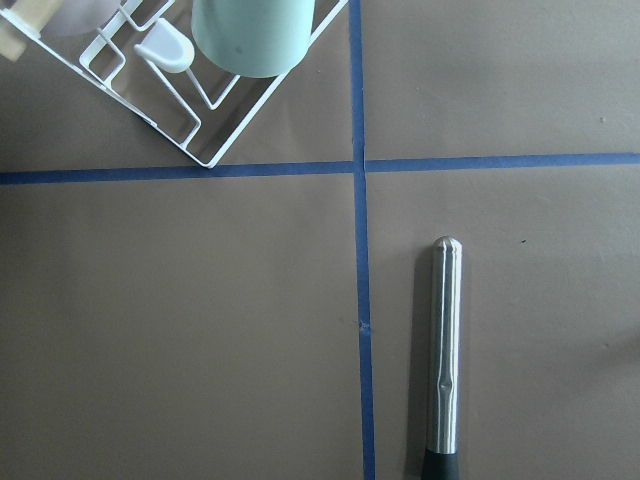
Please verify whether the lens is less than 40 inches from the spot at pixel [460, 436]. yes
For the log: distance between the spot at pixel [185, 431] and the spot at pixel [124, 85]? approximately 11.3 inches
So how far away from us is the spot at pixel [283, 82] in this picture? approximately 14.9 inches
